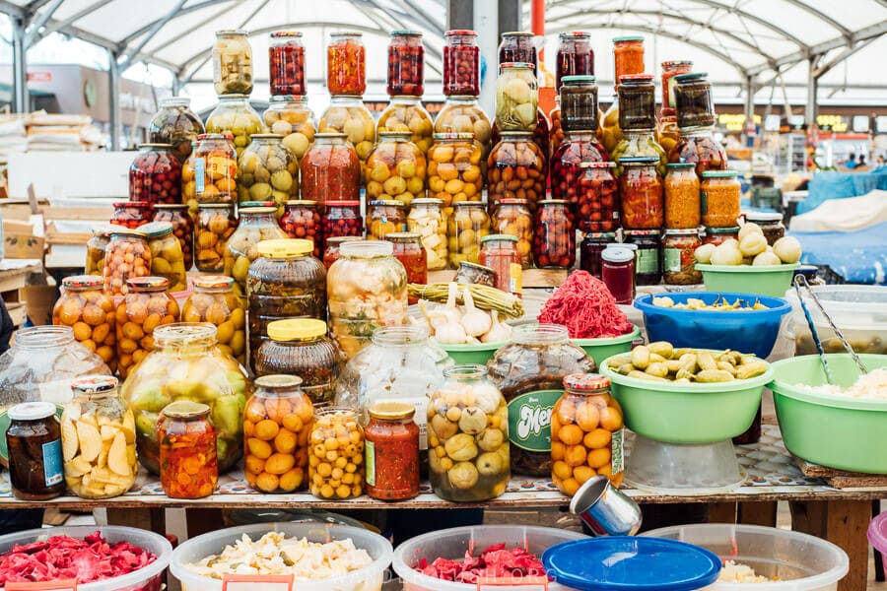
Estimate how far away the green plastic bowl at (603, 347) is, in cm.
202.9
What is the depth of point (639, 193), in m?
2.701
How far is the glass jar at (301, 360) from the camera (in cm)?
186.6
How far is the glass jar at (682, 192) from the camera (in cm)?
272.7
